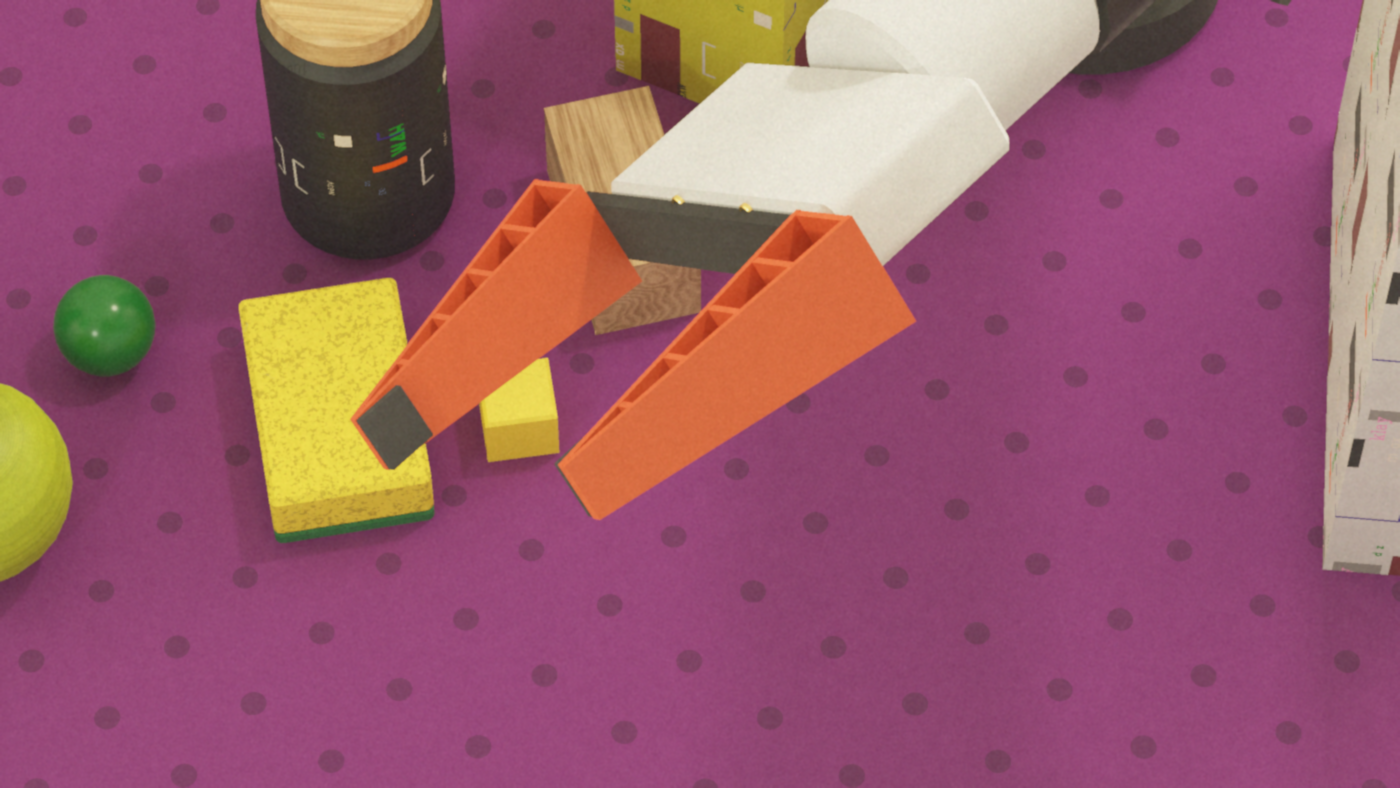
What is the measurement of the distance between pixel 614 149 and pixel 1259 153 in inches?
9.60

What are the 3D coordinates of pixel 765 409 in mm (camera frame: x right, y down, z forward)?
(17, 4, 1137)

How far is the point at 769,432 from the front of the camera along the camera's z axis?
5.269ft

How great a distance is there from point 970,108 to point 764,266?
0.078 meters

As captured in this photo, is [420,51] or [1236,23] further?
[1236,23]

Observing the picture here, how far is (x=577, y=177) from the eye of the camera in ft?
5.304

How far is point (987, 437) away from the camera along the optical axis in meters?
1.605

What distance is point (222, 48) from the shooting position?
5.566 feet

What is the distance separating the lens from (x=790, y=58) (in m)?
1.643

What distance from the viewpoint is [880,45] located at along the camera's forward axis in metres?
1.207

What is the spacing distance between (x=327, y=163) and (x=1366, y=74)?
36.6 centimetres

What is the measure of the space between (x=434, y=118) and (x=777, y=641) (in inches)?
8.76

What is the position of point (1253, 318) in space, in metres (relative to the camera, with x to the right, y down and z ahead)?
(0.201, -0.027, 1.632)

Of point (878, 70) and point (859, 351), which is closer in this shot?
point (859, 351)

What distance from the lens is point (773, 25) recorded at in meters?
1.619

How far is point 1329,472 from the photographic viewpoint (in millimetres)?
1579

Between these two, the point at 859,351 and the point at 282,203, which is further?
the point at 282,203
